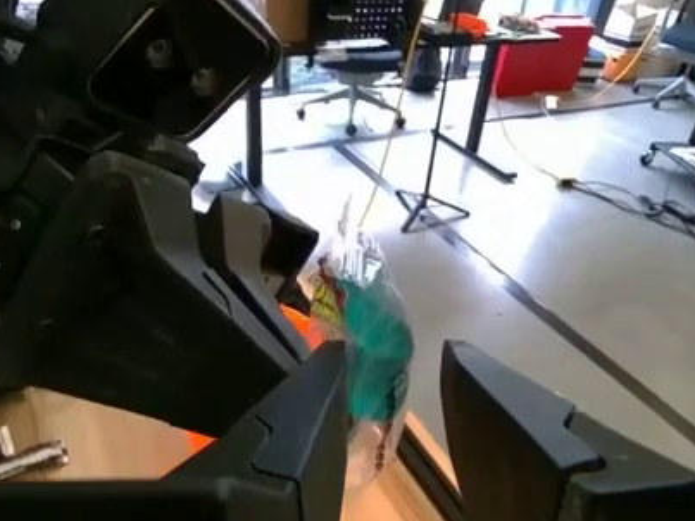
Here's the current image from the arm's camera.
Input: Report the depth value at the surface at (237, 169).
(A) 1.01m
(B) 2.96m
(C) 1.73m
Output: (B)
Input: Can you measure the surface at (654, 463) to the surface at (611, 409)?
(A) 7.87m
(B) 3.96m
(C) 1.99m
Output: (C)
Input: Range to the surface at (506, 131)?
(A) 3.89m
(B) 6.55m
Output: (A)
Input: Quick check: how far is the surface at (237, 169) from the surface at (97, 452)?
(A) 4.04m
(B) 2.54m
(C) 6.42m
Output: (B)
Input: Say whether the surface at (471, 275) sits closer to the lens than the surface at (240, 159) does.
(A) Yes
(B) No
Output: (A)
Input: What distance is the surface at (97, 452) from the camera at?
(A) 0.53m
(B) 0.34m
(C) 0.22m
(D) 0.83m
Output: (A)
Input: How far from the surface at (240, 159) is the surface at (471, 275)?
(A) 0.70m
(B) 1.44m
Output: (B)
